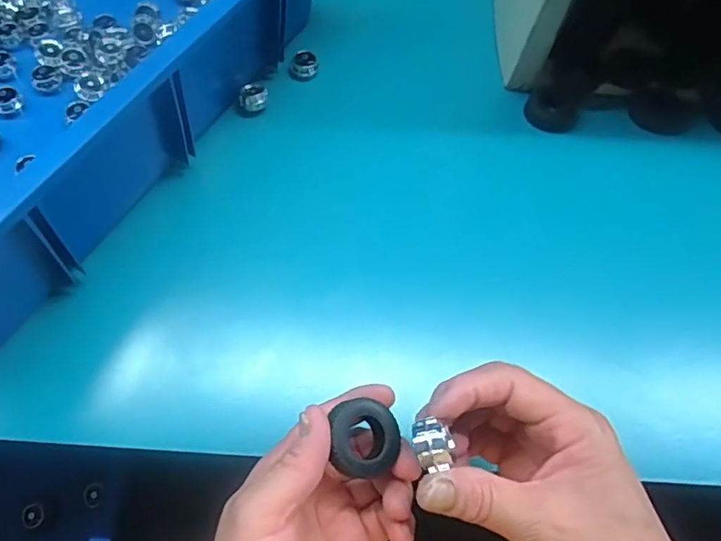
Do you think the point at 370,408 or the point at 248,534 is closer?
the point at 248,534

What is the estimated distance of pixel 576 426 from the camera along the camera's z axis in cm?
25.9

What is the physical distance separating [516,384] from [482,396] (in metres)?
0.017

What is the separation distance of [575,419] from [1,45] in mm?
529

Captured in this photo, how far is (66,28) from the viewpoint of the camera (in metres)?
0.450

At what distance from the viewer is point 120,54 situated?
431 millimetres

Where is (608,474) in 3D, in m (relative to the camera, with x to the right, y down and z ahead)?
(0.103, 0.087, 0.252)

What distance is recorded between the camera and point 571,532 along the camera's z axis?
241 millimetres

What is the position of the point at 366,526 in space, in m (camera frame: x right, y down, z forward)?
(0.001, 0.133, 0.289)

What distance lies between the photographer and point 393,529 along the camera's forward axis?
0.268 metres

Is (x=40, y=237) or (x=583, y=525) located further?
(x=40, y=237)

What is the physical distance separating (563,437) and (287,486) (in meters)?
0.125

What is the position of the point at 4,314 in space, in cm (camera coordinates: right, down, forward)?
(-22.7, 2.8, 31.7)

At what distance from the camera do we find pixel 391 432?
10.99 inches

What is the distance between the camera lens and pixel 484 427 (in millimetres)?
304

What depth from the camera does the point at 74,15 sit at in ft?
1.504

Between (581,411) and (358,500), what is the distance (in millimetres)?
120

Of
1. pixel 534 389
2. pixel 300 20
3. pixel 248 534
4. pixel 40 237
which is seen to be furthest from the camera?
pixel 300 20

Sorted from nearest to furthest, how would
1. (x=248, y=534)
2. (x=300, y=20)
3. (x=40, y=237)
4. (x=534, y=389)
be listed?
(x=248, y=534)
(x=534, y=389)
(x=40, y=237)
(x=300, y=20)

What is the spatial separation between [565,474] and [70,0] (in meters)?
0.544

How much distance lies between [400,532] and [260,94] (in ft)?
1.128

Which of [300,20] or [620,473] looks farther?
[300,20]

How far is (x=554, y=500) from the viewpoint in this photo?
0.249 meters
